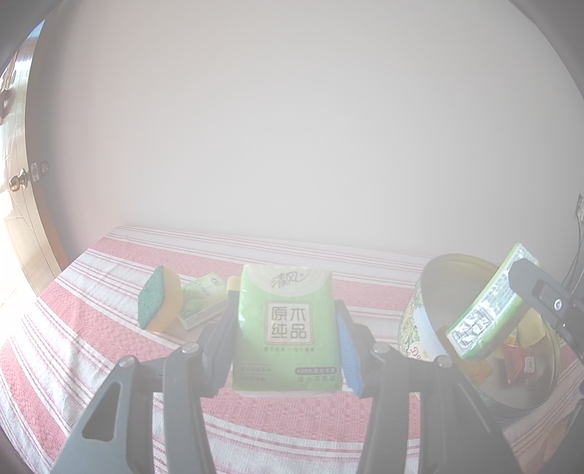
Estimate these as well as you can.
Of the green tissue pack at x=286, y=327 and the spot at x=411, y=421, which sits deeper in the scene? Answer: The spot at x=411, y=421
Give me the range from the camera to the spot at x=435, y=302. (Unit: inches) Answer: About 10.4 inches
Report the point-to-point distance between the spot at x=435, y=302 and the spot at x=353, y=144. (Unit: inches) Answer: About 10.7 inches
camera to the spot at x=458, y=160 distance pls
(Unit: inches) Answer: About 11.1 inches
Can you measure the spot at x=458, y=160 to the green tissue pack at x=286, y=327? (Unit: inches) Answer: About 16.0 inches
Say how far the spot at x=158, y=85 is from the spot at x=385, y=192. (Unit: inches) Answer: About 18.6 inches
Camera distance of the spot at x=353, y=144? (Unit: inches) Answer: About 12.4 inches
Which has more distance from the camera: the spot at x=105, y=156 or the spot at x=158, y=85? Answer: The spot at x=105, y=156
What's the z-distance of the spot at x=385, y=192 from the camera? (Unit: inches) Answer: About 13.5 inches
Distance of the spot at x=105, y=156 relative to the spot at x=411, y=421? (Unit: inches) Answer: About 28.2 inches
